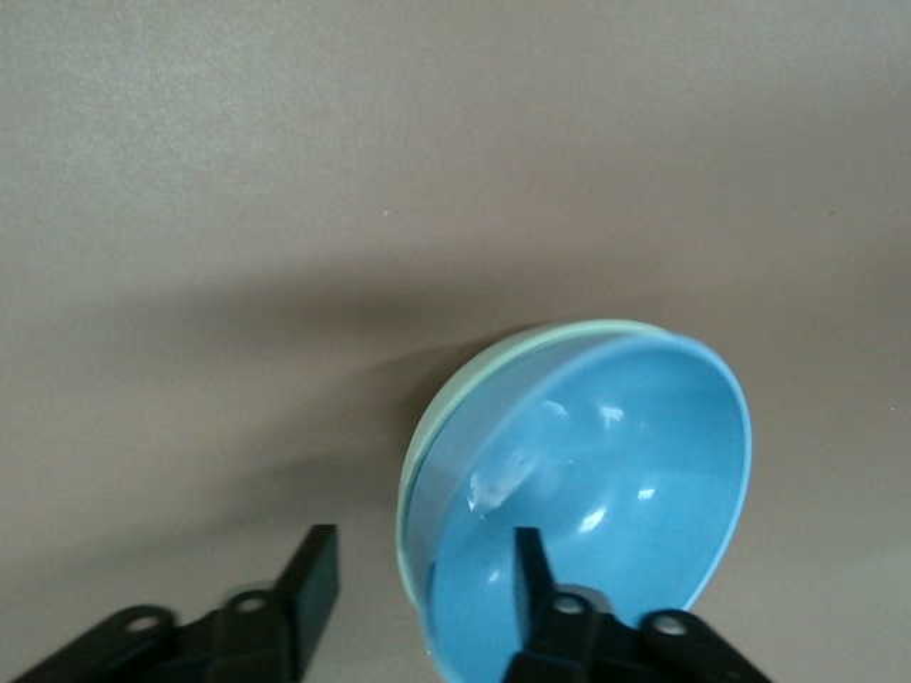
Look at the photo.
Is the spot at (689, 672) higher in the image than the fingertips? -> no
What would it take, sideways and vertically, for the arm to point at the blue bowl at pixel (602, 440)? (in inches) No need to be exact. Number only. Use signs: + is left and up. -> [-3, +1]
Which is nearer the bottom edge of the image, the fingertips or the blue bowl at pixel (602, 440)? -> the fingertips
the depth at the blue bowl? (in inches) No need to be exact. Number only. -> 9
